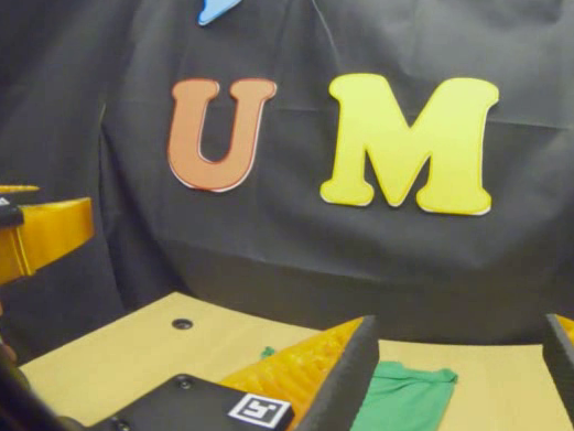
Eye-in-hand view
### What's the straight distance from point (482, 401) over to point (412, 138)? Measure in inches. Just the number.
23.2

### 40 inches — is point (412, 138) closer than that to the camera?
yes

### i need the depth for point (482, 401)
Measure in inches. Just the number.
18.6

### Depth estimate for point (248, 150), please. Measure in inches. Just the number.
32.3

